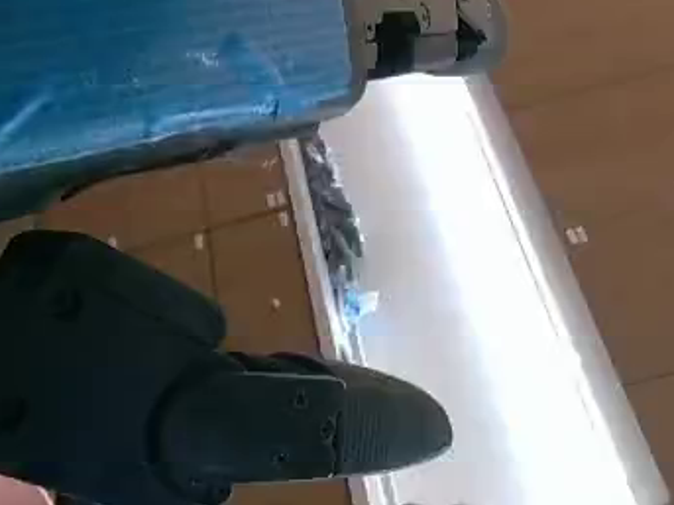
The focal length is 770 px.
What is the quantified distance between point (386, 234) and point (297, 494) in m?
0.824

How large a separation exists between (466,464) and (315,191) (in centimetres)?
93.2

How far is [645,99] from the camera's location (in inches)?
87.87

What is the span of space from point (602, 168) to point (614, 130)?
5.34 inches

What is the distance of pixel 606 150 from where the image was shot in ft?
7.128

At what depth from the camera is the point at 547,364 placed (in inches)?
76.86

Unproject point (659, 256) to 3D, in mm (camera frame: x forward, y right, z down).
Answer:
(1970, 840, 10)

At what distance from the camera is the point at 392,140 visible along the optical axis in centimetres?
242.8

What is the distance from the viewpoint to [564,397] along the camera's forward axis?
6.234ft

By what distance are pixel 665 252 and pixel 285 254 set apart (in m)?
1.013

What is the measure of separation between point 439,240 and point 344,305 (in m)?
0.333

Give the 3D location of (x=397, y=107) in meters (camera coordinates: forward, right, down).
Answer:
(2.491, 0.197, -0.466)

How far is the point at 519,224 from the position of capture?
7.046 feet

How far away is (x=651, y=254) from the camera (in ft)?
6.493

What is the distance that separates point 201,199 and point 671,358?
4.486 feet

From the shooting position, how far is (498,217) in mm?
2203

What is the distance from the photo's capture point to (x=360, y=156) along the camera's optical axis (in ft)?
7.957

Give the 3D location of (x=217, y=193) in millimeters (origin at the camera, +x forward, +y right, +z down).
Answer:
(2310, -353, -173)
